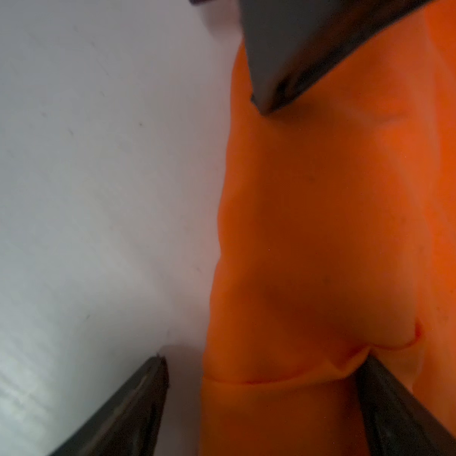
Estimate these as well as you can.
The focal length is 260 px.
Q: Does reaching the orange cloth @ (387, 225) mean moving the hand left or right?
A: Right!
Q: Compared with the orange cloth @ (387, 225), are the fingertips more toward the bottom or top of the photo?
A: Bottom.
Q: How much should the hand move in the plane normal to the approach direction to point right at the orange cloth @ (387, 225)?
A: 2.1 in right; 1.7 in up.
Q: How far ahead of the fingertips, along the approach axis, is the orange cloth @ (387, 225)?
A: About 1.2 in.
